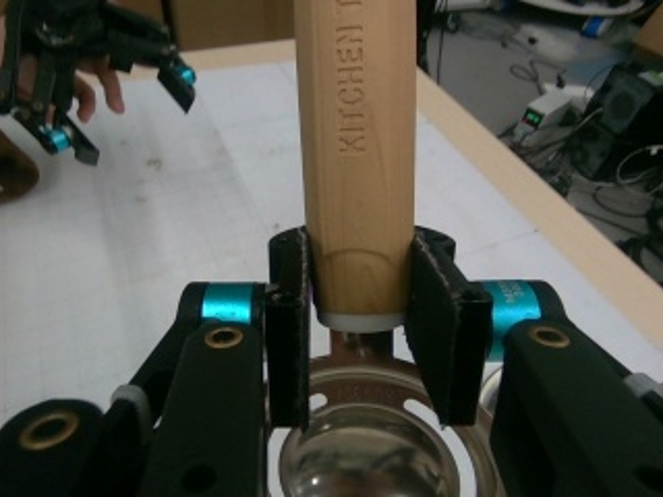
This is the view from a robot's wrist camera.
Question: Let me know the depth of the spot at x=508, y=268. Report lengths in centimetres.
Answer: 42.5 cm

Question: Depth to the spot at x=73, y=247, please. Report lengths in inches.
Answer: 15.1 in

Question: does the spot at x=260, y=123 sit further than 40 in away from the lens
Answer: no

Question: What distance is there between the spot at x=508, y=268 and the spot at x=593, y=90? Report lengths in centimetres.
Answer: 196.6 cm

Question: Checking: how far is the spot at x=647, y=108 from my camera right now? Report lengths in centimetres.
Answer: 137.0 cm

